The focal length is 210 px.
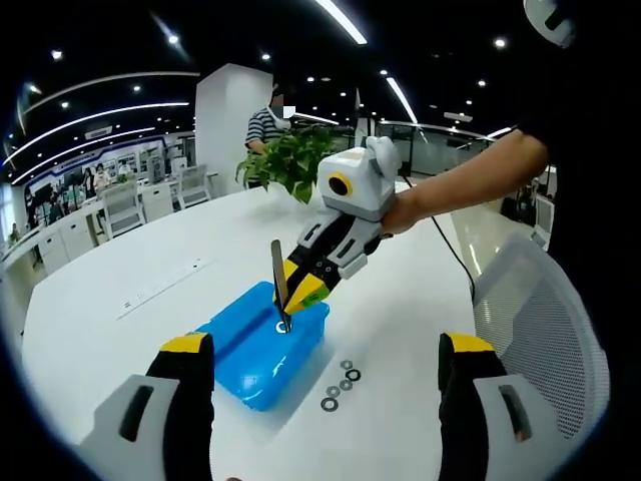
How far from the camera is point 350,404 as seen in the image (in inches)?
7.36

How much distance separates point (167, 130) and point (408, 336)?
6.116 metres

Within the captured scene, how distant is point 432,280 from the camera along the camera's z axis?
1.358ft

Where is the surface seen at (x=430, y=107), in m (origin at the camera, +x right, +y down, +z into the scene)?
(2.668, -3.392, 4.085)

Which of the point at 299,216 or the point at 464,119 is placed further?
the point at 464,119

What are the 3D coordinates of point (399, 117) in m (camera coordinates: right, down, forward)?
(2.077, -3.464, 4.930)

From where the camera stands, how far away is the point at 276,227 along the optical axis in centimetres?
67.7

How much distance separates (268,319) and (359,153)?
0.884 feet

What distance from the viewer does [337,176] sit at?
0.647ft

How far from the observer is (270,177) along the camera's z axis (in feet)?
2.286

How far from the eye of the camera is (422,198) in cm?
24.7

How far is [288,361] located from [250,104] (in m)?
3.712

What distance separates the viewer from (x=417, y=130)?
5014mm

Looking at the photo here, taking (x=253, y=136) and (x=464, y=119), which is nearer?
(x=253, y=136)

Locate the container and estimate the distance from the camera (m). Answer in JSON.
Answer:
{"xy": [250, 352], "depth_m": 0.250}

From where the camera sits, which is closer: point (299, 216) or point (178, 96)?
point (299, 216)

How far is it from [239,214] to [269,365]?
689 millimetres

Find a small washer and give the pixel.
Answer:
[282, 327]

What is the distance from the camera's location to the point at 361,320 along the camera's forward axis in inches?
12.52
